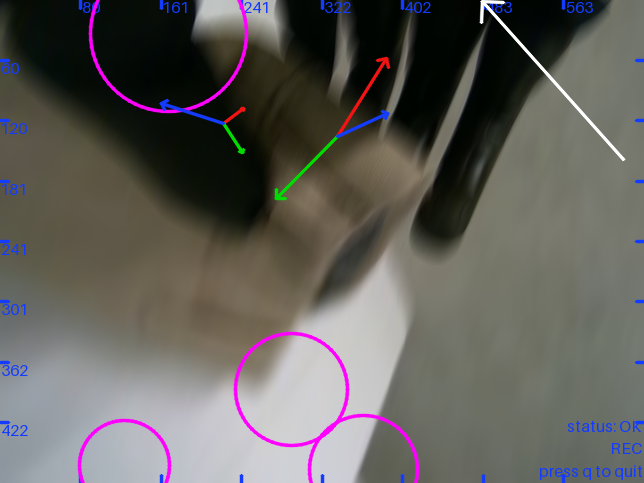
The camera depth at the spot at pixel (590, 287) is fifty-nine centimetres.
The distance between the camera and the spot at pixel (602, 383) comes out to sixty-three centimetres.
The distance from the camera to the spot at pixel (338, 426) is thirty-eight centimetres.
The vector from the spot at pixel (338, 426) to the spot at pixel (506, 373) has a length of forty-four centimetres.
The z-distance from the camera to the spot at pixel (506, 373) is sixty-eight centimetres.
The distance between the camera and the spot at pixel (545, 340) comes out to sixty-four centimetres.
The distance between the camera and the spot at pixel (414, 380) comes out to seventy-five centimetres.
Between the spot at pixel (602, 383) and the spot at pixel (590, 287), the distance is seventeen centimetres.
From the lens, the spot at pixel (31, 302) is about nineteen centimetres away.
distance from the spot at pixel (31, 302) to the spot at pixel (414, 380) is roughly sixty-nine centimetres
